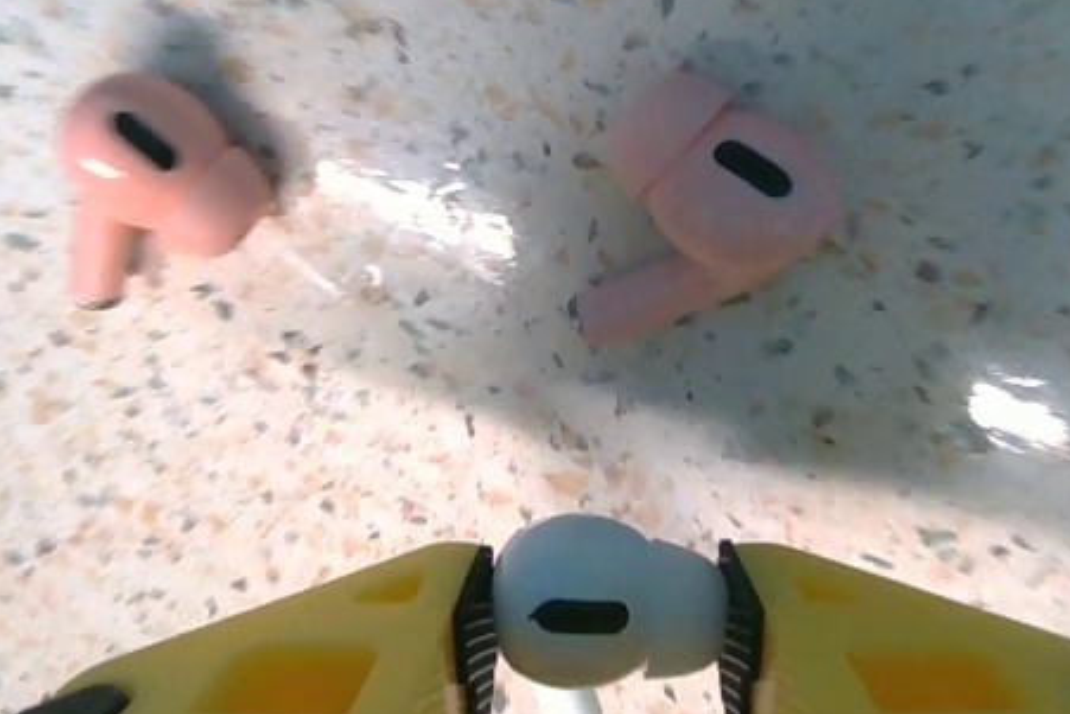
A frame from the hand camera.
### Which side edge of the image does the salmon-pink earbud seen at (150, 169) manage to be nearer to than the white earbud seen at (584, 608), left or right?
left

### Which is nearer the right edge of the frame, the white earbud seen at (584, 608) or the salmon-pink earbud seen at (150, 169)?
the white earbud

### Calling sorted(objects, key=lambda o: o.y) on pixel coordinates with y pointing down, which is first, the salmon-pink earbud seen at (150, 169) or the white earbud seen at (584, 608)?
the salmon-pink earbud

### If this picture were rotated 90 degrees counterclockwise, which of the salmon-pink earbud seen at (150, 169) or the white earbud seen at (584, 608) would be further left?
the salmon-pink earbud

